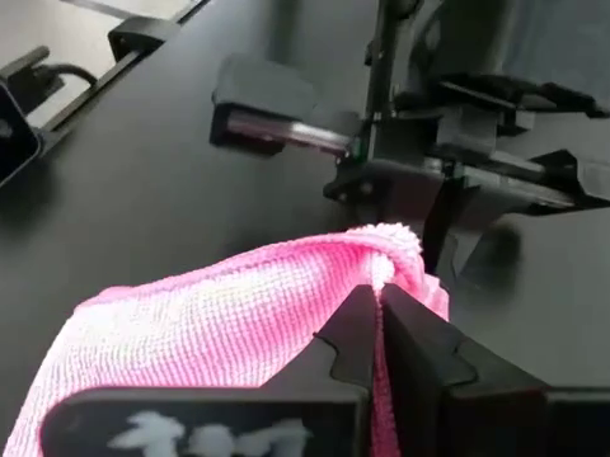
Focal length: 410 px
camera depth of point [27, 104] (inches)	8.5
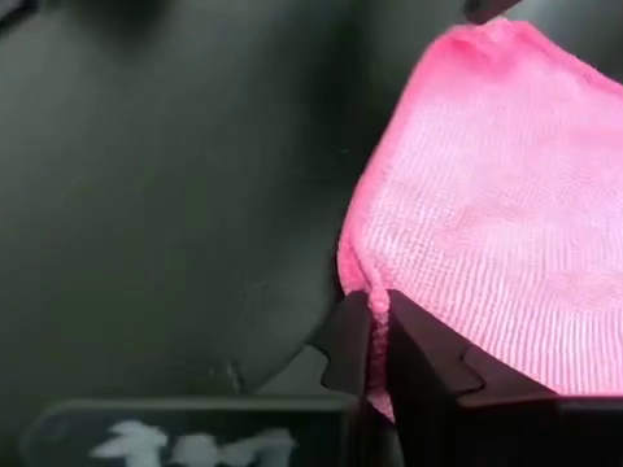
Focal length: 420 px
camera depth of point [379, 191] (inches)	5.0
